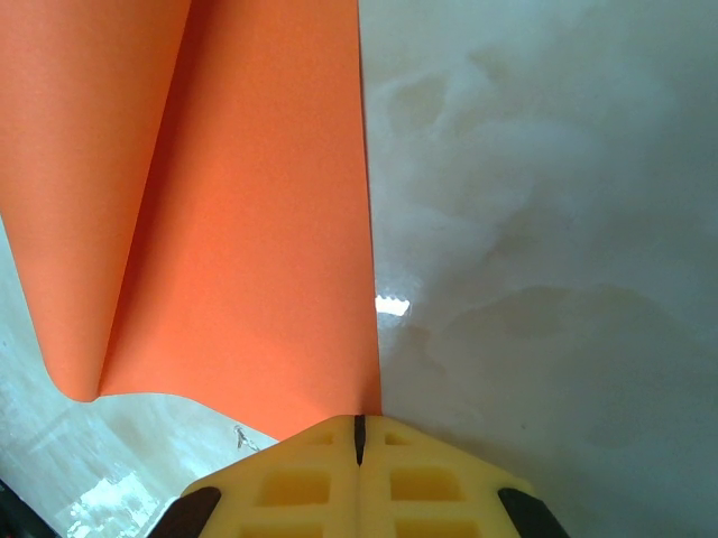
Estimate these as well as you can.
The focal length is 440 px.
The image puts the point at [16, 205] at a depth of 8.6 centimetres.
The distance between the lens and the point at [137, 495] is 19.4 centimetres.
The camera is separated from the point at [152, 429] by 15.9 centimetres.
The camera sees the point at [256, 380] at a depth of 10.9 centimetres.
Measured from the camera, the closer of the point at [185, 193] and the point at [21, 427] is the point at [185, 193].
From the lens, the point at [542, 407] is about 7.0 centimetres away.
